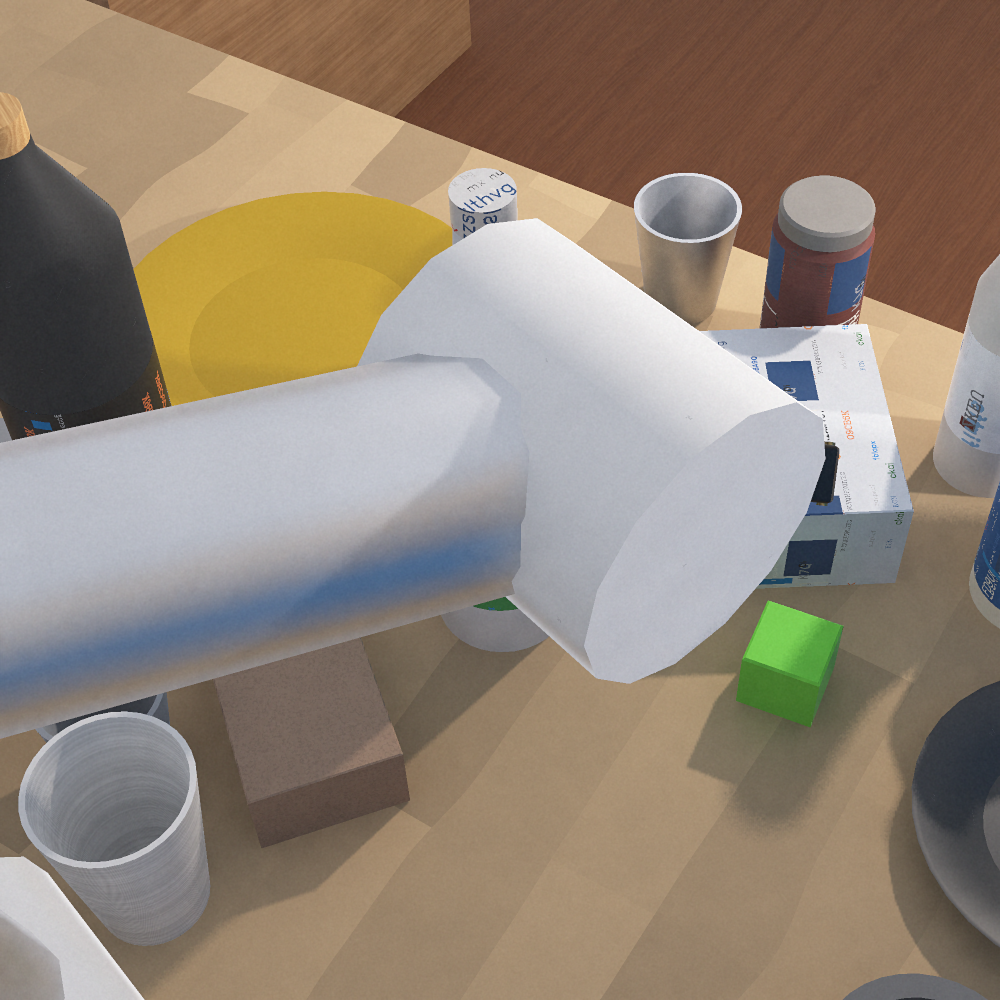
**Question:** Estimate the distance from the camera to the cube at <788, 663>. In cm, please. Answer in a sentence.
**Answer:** By my estimate, the cube at <788, 663> is 84.4 cm from the camera.

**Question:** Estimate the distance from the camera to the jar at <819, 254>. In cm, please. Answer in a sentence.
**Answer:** By my estimate, the jar at <819, 254> is 94.8 cm from the camera.

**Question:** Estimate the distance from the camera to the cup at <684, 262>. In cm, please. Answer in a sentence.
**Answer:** By my estimate, the cup at <684, 262> is 101.7 cm from the camera.

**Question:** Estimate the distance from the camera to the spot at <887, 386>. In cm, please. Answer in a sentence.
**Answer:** By my estimate, the spot at <887, 386> is 102.8 cm from the camera.

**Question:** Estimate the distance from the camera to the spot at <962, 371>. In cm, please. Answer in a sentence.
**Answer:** By my estimate, the spot at <962, 371> is 91.7 cm from the camera.

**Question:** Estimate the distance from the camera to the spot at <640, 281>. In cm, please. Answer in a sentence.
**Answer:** By my estimate, the spot at <640, 281> is 109.9 cm from the camera.

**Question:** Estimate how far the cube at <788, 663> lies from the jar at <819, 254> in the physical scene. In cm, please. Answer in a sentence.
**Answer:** As the crow flies, the jar at <819, 254> to the cube at <788, 663> is 25.7 cm.

